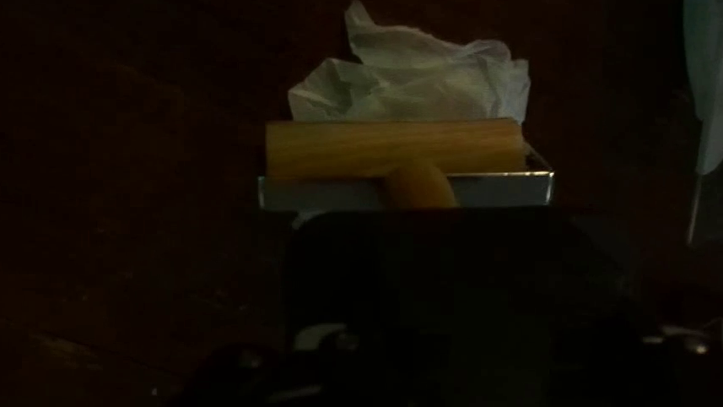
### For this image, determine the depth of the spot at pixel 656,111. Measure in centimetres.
33.6

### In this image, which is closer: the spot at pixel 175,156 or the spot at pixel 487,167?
spot at pixel 487,167

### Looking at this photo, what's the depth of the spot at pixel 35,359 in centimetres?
35.4

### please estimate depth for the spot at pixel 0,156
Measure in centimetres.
30.7

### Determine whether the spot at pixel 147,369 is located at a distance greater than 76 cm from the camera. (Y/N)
N

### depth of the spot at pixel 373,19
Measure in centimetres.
30.0

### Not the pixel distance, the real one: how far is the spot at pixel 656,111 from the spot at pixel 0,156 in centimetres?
33.8

